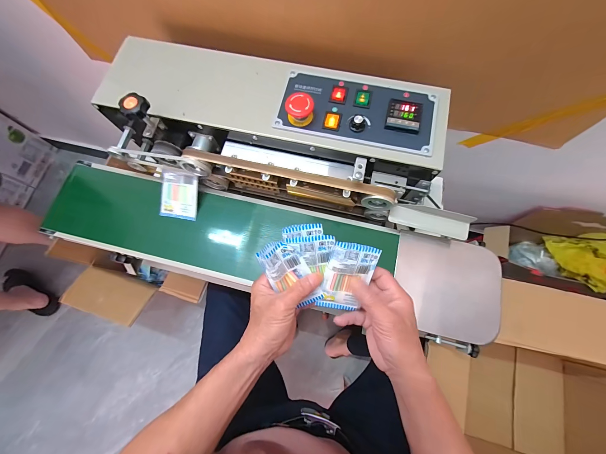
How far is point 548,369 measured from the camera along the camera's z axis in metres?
0.696

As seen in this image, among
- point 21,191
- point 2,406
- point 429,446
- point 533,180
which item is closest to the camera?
point 429,446

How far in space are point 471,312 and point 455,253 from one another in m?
0.097

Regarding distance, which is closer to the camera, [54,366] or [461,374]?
[461,374]

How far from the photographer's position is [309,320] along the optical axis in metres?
1.019

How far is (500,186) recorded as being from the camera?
2.946 feet

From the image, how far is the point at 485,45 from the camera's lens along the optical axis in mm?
597

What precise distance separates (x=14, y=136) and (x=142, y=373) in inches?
42.65

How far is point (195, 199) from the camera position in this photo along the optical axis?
450 mm

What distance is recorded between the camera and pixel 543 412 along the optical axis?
2.247ft

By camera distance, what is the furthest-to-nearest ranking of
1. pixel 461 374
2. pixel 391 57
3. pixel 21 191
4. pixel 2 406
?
pixel 21 191, pixel 2 406, pixel 391 57, pixel 461 374

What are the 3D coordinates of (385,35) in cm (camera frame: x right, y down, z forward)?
(21.6, -50.4, 67.5)

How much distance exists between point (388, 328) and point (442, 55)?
2.323 feet

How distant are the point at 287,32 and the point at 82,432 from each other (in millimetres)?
1453

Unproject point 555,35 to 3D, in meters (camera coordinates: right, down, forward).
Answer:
(0.492, -0.375, 0.502)

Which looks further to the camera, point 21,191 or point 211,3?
point 21,191

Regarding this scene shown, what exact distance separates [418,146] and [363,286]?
211mm

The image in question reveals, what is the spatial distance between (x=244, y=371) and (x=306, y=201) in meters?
0.283

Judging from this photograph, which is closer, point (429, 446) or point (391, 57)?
point (429, 446)

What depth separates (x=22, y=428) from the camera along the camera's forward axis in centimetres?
94.3

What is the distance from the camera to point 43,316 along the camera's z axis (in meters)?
1.000

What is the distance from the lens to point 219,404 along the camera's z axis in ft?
1.010

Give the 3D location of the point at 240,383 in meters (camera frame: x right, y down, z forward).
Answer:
(-0.077, 0.193, 0.318)
